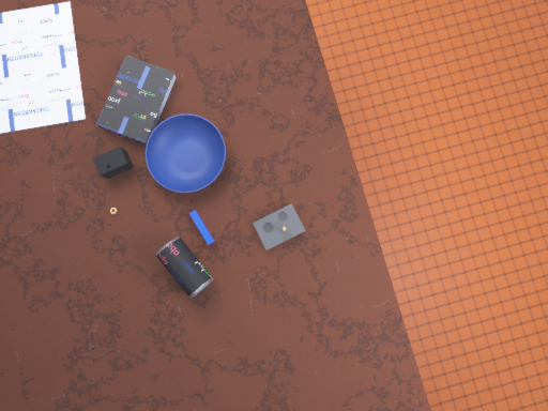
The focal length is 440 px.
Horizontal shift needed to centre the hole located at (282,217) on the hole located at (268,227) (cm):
4.1 centimetres
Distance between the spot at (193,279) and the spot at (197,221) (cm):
13.7 centimetres
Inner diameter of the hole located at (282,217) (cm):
2.3 centimetres
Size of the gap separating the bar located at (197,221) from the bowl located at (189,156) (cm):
4.4 centimetres
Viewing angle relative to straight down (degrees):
7 deg
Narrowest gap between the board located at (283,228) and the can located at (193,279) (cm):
13.1 centimetres
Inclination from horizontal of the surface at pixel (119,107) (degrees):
0 deg
